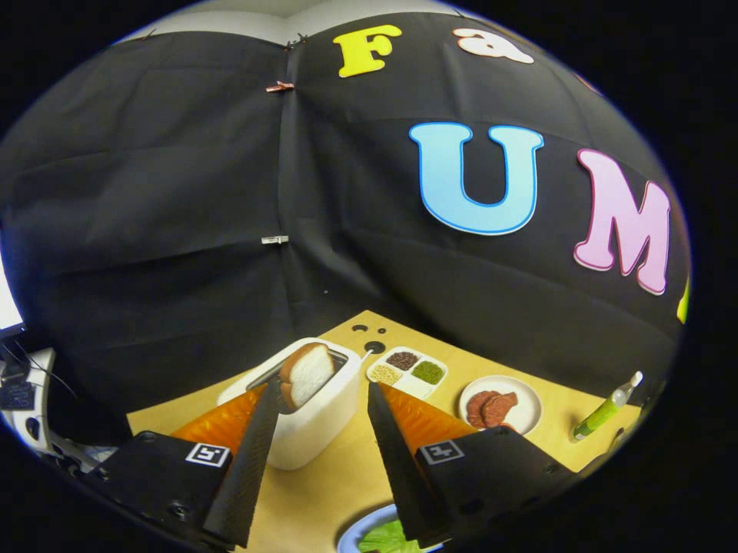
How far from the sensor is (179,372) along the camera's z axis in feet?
2.08

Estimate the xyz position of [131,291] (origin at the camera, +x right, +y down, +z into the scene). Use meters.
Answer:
(-0.690, 0.043, 0.496)

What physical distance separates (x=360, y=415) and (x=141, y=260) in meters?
0.74

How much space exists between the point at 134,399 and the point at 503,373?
3.842ft

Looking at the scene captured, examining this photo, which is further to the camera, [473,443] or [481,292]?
[481,292]

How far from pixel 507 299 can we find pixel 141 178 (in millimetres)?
1078

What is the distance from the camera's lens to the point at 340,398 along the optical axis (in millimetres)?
306

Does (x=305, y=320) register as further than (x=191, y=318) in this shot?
Yes

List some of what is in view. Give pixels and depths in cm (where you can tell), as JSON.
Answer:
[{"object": "reddish-brown meat", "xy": [490, 407], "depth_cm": 39.1}, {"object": "blue-rimmed plate", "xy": [354, 534]}, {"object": "toaster", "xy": [312, 430], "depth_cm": 25.7}, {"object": "white plate", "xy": [523, 418]}, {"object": "greens", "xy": [385, 538]}]

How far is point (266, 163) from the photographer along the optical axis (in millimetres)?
788

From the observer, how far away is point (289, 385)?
0.867 ft

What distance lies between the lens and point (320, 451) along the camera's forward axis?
307 mm

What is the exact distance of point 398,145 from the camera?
2.007 feet

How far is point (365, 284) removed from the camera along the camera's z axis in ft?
2.80

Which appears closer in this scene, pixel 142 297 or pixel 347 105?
pixel 142 297

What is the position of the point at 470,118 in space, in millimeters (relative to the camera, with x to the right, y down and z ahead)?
(275, -445, 467)

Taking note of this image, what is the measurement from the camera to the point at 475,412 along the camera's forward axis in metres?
0.40

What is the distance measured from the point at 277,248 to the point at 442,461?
3.108 feet
